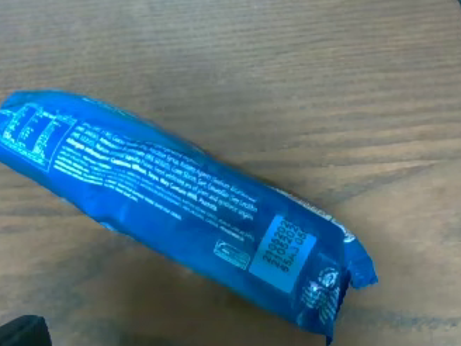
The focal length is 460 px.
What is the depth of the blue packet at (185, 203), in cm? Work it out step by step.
Physical size: about 15.5 cm
Edges: (0, 107), (346, 288)
Apparent size = sqrt((346 - 0)^2 + (288 - 107)^2) = 390 px
Depth = focal length * physical size / apparent size = 460 * 15.5 / 390 = 18.3 cm
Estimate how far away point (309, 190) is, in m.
0.21
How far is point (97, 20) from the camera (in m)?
0.26
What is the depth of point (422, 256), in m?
0.20
